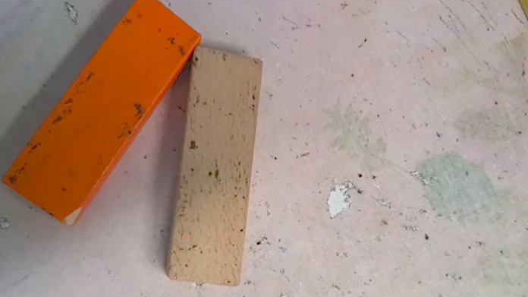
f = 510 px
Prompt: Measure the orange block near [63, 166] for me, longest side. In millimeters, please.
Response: around 87 mm

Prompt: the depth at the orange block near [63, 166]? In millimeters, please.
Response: About 191 mm.

